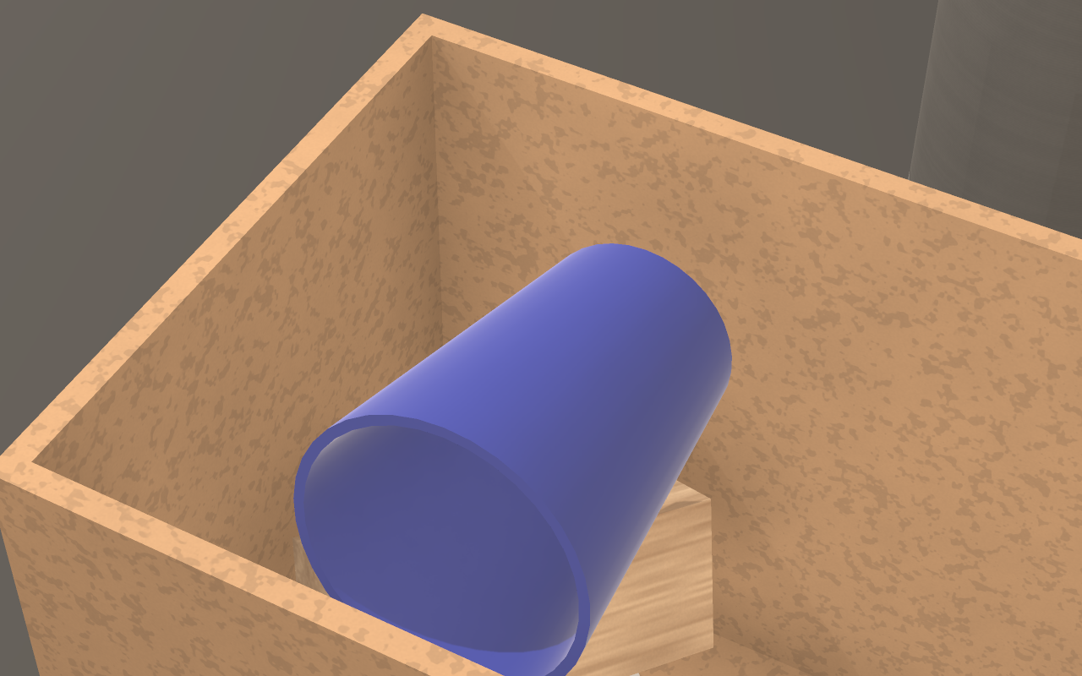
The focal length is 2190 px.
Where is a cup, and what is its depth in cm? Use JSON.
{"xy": [555, 422], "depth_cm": 51.9}
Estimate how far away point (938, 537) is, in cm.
65.8
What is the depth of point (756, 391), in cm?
65.6
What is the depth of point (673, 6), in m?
0.998
